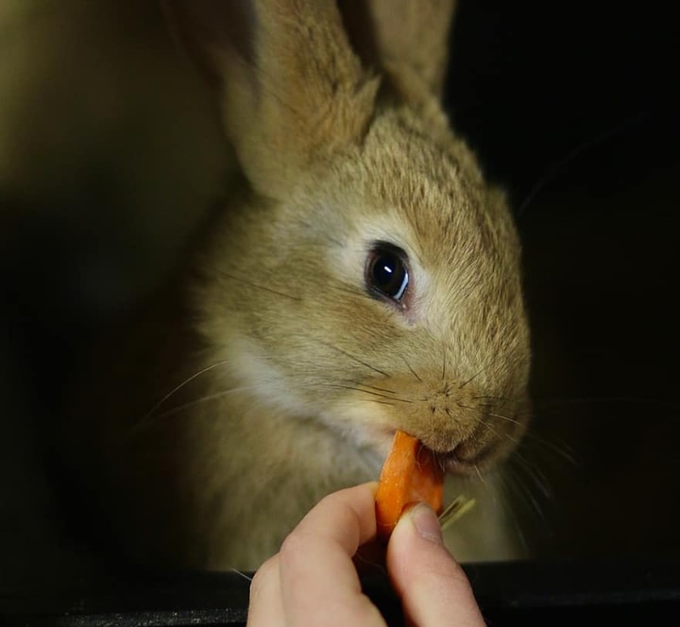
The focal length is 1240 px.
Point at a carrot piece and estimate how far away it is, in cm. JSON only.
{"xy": [407, 481], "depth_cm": 32.7}
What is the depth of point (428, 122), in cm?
40.0
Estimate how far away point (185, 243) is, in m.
0.410
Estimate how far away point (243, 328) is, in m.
0.377
